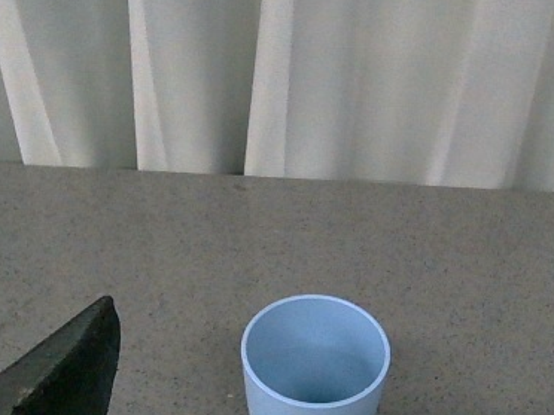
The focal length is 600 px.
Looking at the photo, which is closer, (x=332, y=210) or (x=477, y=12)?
(x=477, y=12)

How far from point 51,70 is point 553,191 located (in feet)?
1.837

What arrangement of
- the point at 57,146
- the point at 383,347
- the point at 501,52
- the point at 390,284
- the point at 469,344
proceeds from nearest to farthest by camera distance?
the point at 383,347 < the point at 469,344 < the point at 390,284 < the point at 501,52 < the point at 57,146

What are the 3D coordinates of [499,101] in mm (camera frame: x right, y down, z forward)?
(226, -107, 590)

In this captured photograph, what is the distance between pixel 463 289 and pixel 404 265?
0.057m

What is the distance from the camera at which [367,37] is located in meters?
0.585

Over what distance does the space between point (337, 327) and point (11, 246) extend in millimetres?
356

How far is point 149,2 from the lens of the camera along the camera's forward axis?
550 mm

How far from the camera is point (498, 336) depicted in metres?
0.457

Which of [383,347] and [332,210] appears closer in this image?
[383,347]

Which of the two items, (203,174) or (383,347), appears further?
(203,174)

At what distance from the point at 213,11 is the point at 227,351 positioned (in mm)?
328

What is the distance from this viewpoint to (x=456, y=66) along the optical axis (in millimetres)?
589

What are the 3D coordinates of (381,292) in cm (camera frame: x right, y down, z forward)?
(9.0, 7.2, 50.5)

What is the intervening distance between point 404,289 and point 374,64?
23.7cm

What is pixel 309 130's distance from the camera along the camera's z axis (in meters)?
0.631

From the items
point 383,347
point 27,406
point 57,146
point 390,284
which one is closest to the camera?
point 27,406

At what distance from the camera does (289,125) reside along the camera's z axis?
0.624 metres

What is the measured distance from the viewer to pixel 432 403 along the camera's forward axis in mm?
406

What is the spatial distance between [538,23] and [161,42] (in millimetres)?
359

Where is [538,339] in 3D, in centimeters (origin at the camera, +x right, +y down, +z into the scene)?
(20.4, 10.3, 45.5)

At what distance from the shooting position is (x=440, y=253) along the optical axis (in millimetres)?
549

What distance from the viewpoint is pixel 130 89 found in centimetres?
65.0
